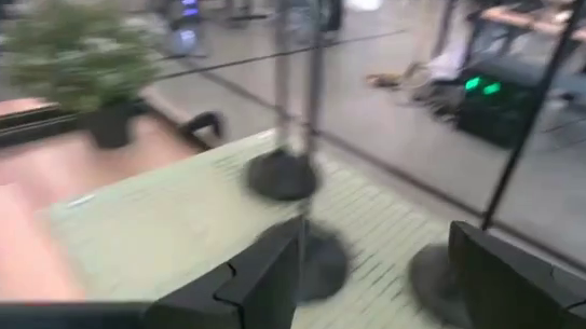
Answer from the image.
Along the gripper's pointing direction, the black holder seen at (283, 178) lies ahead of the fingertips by 0.167m.
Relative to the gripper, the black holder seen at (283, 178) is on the left.
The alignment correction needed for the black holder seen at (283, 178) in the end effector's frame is 0.060m left and 0.047m down.
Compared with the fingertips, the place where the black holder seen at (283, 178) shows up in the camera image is higher.
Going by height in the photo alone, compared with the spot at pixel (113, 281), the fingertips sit higher.
